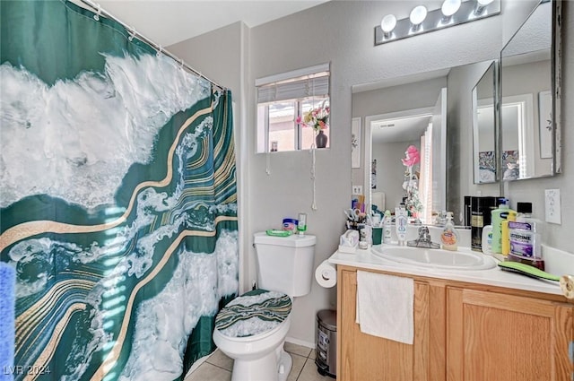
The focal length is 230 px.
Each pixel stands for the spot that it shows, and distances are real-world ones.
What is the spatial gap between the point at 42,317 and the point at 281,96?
5.74 feet

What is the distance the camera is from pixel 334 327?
4.70 ft

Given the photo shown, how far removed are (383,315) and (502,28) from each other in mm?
1618

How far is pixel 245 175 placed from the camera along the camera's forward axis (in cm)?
187

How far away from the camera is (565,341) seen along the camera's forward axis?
30.9 inches

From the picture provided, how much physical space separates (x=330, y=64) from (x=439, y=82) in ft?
2.30

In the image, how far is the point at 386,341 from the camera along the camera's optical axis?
3.48ft

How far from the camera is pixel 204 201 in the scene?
4.95ft

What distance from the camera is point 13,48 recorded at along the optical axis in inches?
29.1

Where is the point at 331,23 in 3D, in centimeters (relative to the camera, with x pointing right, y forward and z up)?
(31, 163, 117)

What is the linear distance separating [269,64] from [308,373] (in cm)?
220

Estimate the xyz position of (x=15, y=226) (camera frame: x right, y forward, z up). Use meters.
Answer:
(-0.88, 0.76, -0.12)

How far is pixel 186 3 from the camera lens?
5.52 feet

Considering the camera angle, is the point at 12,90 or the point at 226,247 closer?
the point at 12,90

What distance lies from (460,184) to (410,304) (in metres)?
0.78

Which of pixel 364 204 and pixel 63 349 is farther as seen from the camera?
pixel 364 204

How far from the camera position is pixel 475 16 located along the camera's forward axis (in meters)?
1.29

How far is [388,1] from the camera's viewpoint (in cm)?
148

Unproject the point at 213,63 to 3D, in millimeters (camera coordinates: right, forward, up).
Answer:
(-617, 1966, 1076)

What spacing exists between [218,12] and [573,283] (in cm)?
240

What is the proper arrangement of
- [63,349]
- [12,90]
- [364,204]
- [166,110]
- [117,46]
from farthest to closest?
[364,204]
[166,110]
[117,46]
[63,349]
[12,90]

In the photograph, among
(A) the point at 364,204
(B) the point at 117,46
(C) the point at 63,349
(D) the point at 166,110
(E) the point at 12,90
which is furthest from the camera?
(A) the point at 364,204
